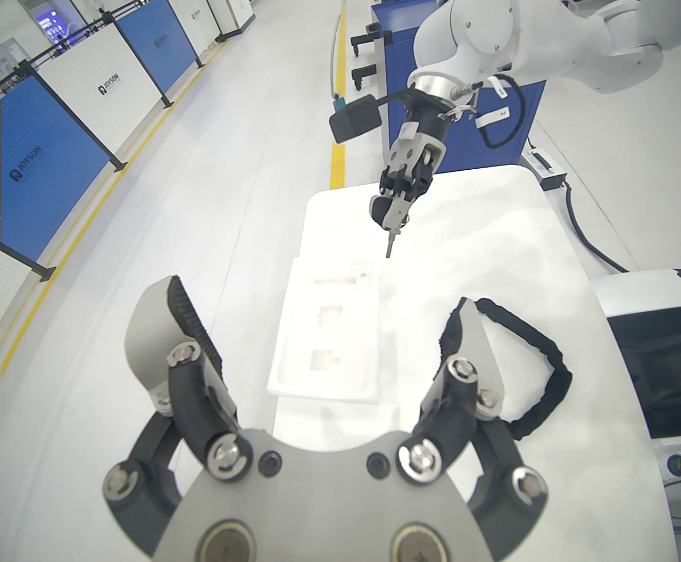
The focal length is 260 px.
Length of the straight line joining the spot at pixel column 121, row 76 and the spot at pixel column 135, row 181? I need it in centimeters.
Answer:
approx. 151.3 centimeters
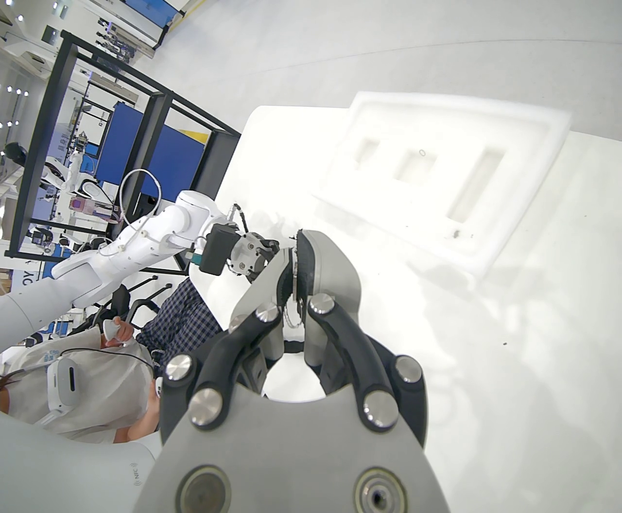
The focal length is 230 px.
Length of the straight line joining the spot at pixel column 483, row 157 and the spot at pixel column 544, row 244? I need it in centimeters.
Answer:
approx. 12.5 centimeters
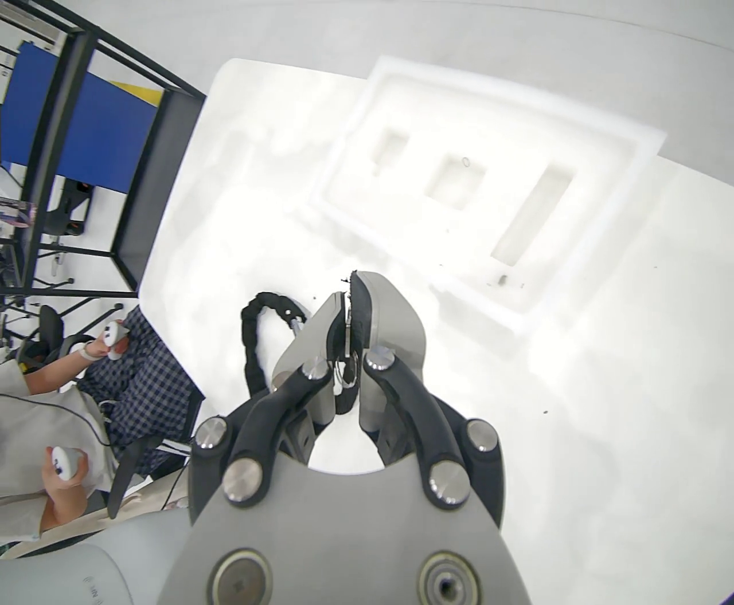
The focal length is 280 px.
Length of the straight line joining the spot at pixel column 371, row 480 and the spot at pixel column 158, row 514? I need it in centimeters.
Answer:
approx. 61.0 centimeters
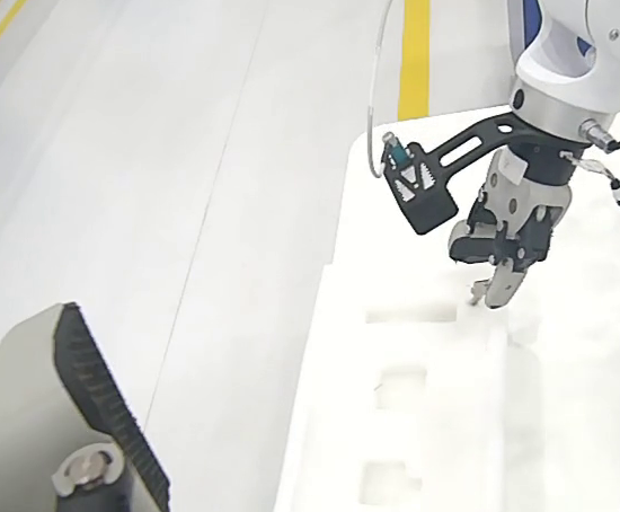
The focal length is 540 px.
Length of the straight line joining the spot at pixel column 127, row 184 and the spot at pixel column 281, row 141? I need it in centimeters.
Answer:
approx. 57.2 centimeters
